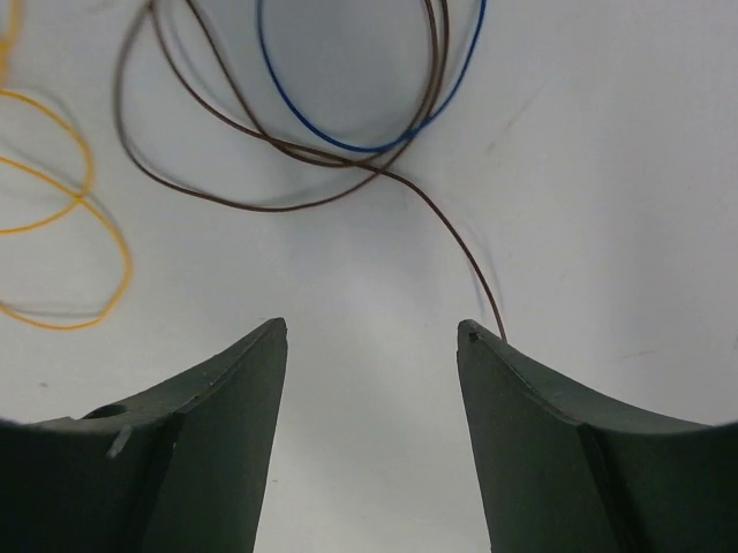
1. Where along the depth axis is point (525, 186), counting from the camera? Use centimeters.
around 18.7 centimeters
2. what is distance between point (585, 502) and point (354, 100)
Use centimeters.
around 15.5 centimeters
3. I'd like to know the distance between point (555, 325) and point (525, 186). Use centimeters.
around 7.4 centimeters
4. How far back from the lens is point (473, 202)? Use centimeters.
around 19.1 centimeters
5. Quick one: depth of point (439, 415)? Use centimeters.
around 25.1 centimeters
